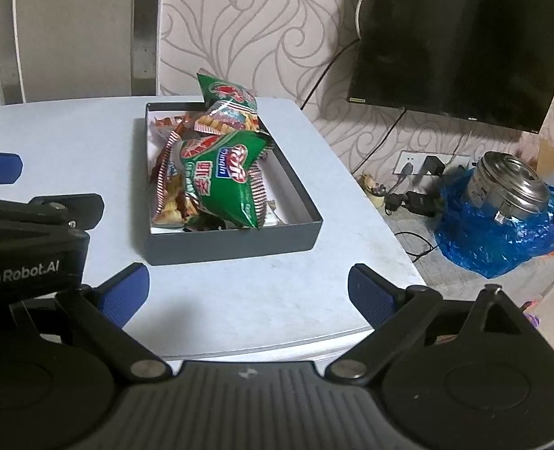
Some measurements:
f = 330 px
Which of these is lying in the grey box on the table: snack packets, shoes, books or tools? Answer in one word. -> Packets
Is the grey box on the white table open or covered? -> It is open at the top, with its contents showing.
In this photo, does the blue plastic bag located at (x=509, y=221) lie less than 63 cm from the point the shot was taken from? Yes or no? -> no
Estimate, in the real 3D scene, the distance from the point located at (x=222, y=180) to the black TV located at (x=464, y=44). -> 80.0 cm
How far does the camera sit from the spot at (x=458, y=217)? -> 92.0 cm
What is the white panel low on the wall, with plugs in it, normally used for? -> Supplying electricity to plugged-in devices
